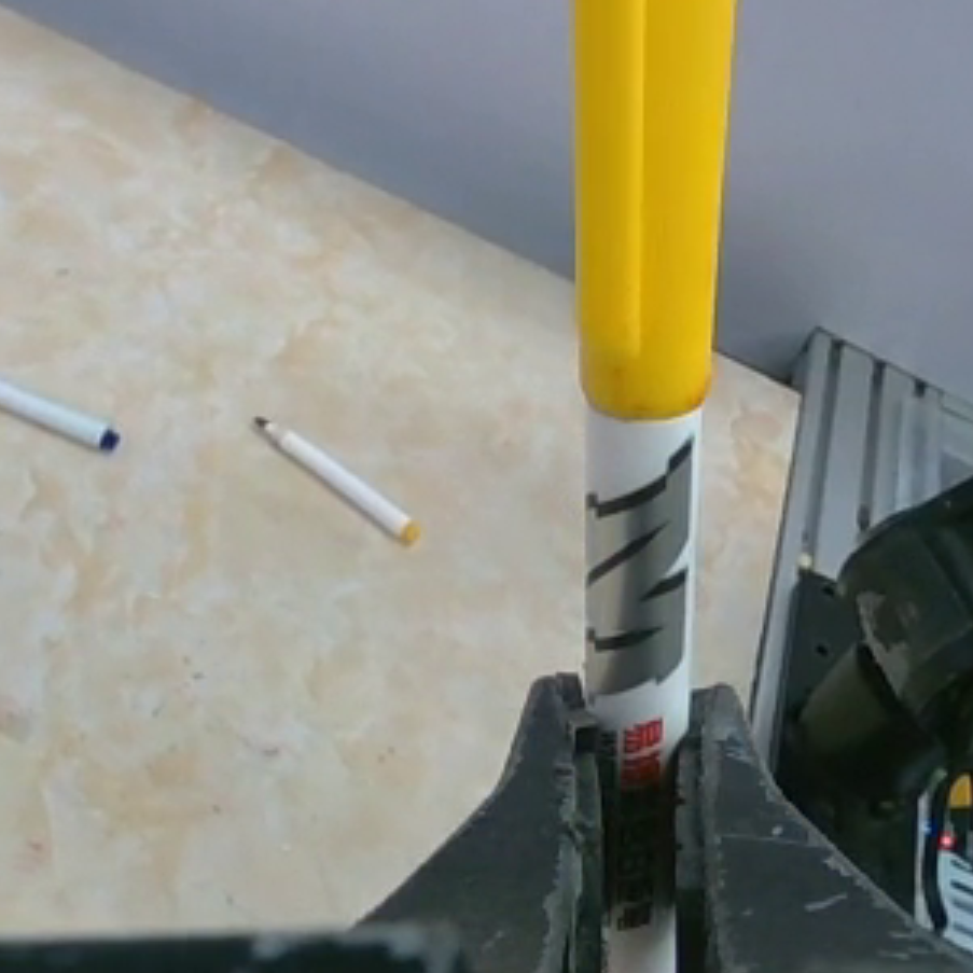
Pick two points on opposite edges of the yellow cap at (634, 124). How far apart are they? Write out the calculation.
Real size ~ 1.1 cm
Edge pixels: (577, 124), (725, 124)
Size in the image = 725 - 577 = 148 px
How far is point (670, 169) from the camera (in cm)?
9.0
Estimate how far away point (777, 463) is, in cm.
68.8
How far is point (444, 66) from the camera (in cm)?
69.9
